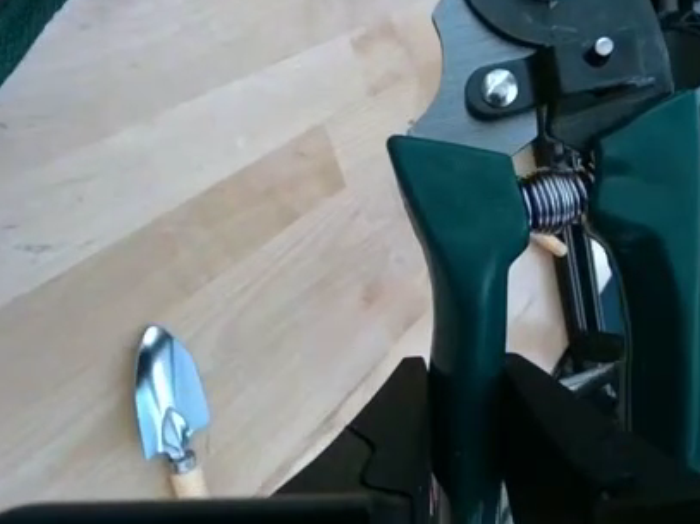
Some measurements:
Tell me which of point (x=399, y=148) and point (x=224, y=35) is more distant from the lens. Point (x=224, y=35)
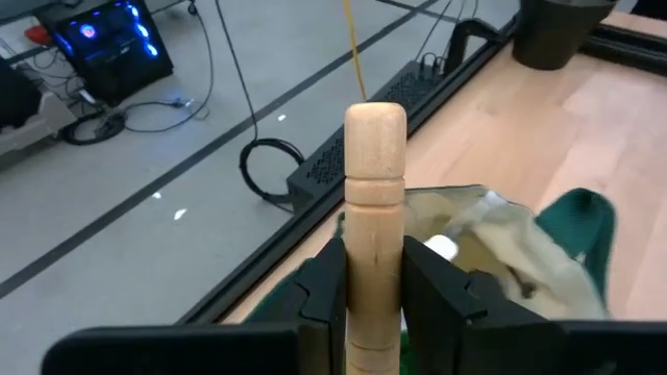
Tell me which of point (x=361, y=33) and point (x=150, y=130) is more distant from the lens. Point (x=361, y=33)
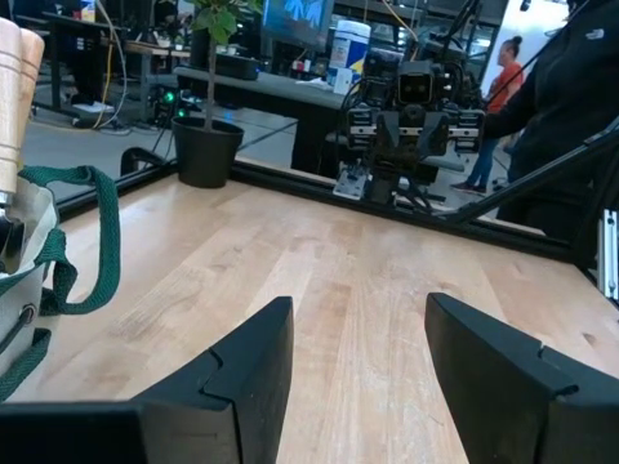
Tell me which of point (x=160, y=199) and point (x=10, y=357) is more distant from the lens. Point (x=160, y=199)
